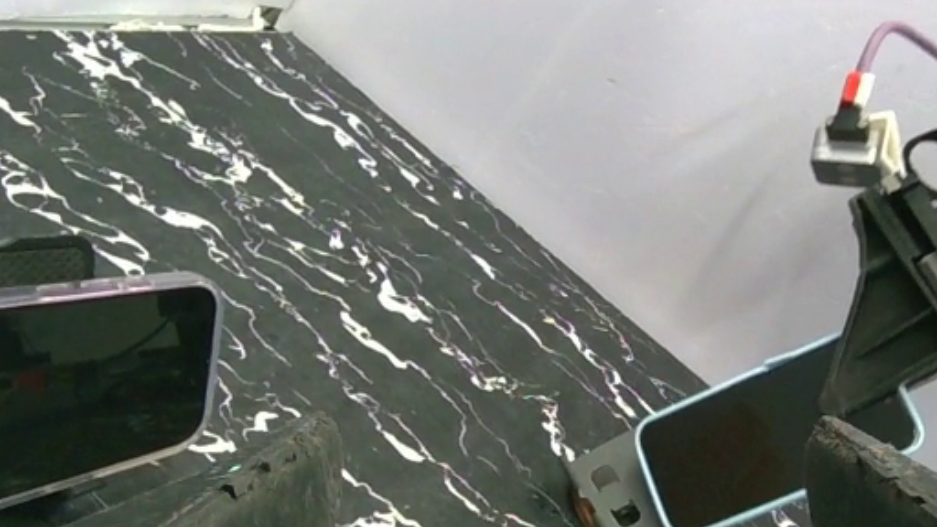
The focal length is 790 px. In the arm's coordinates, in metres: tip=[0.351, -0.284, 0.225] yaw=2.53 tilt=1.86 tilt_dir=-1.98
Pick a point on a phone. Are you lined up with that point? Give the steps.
Phone: at (8, 392)
Going straight down, the gripper lands: below the image
Gap right in the image ~ -0.119 m
Gap up in the image ~ 0.089 m
Image right, in the arm's axes = (cos(yaw), sin(yaw)) = (cos(2.53), sin(2.53)) = (-0.819, 0.574)
Image up, in the arm's axes = (-sin(yaw), cos(yaw)) = (-0.574, -0.819)
Move = gap right * image right + gap up * image up = -0.119 * (-0.819, 0.574) + 0.089 * (-0.574, -0.819) = (0.046, -0.141) m
Goal = tip + move = (0.351, -0.284) + (0.046, -0.141) = (0.397, -0.425) m
Length of the move = sqrt(0.046**2 + (-0.141)**2) = 0.148 m
Lined up (within 0.02 m)? 0.148 >= 0.02, so no
